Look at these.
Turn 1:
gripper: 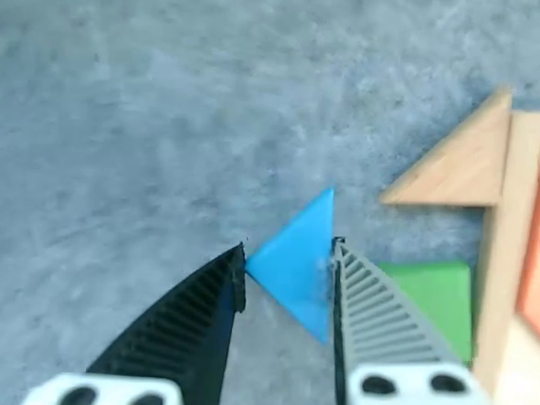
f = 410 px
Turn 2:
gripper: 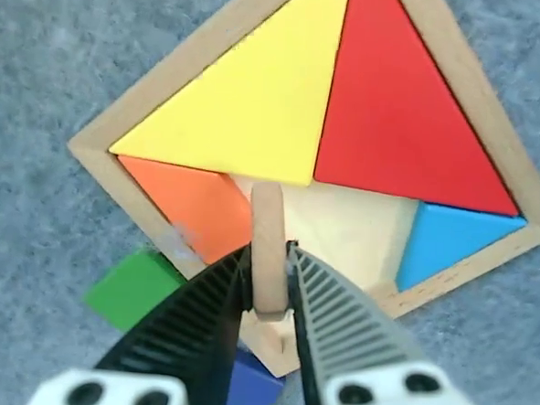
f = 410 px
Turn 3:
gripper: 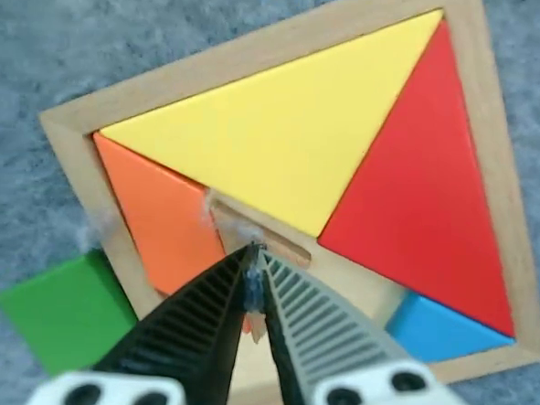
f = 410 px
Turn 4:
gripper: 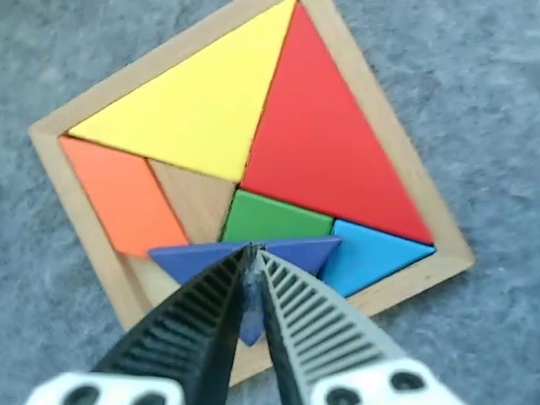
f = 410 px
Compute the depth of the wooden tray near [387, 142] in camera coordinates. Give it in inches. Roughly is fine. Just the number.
5
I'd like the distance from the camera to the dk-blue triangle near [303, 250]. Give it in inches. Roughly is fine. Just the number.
5
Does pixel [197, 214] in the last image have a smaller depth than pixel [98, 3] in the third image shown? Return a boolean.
false
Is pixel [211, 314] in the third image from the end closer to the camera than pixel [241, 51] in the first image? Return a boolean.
true
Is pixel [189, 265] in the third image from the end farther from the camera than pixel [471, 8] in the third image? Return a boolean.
true
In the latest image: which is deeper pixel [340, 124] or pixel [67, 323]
pixel [67, 323]
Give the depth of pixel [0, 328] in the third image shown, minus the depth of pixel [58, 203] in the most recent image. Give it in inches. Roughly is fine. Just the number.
-1
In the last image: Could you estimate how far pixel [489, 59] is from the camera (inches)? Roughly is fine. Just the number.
6
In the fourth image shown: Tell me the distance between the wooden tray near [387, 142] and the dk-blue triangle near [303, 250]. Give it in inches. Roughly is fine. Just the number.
2
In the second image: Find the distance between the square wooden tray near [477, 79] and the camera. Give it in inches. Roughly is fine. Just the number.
5
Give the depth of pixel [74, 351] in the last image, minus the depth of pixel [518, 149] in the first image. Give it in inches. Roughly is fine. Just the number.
2
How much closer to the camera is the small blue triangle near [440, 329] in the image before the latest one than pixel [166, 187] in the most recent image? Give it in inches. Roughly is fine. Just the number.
1
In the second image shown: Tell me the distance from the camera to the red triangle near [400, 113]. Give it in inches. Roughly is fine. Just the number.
5
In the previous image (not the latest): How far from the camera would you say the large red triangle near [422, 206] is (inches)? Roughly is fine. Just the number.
4
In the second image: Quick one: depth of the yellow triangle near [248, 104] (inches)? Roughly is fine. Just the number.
5
